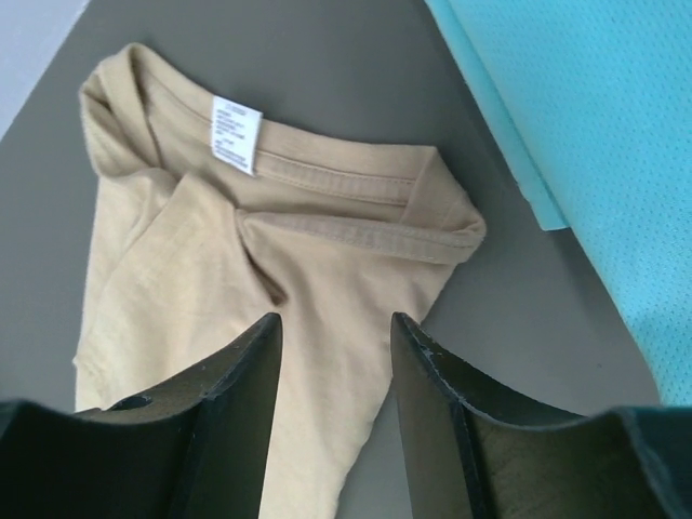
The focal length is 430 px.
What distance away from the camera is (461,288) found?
0.172m

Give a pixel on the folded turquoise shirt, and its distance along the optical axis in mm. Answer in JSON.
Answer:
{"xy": [584, 130], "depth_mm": 93}

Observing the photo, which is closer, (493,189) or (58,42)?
(493,189)

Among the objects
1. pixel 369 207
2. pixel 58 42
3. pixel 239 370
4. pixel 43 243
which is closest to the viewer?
pixel 239 370

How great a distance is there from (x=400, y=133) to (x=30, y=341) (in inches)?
14.73

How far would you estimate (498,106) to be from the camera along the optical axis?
0.110 meters

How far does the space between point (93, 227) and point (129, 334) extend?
7.3 cm

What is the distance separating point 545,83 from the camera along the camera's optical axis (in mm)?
95

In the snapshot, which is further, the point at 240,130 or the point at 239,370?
the point at 240,130

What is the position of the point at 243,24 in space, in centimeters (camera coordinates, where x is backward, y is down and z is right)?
(-19.2, -10.9, -4.7)

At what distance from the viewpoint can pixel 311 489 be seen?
0.751ft

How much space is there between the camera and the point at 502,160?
154mm

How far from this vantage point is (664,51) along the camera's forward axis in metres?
0.083

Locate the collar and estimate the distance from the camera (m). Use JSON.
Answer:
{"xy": [357, 189], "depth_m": 0.183}

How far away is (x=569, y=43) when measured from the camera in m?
0.091

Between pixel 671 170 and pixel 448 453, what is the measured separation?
2.83 inches

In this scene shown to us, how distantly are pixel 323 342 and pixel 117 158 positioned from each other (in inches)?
6.06

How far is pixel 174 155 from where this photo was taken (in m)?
0.228

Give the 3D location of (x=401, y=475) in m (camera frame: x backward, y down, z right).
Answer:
(-0.207, 0.105, 0.027)
